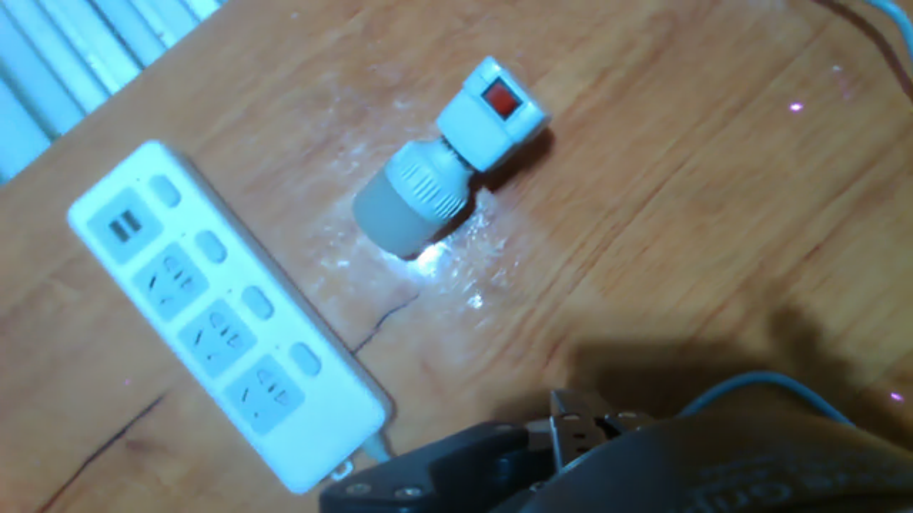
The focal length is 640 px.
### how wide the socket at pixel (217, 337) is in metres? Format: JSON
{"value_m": 0.033}

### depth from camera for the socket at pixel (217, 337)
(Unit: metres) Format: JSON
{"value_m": 0.370}

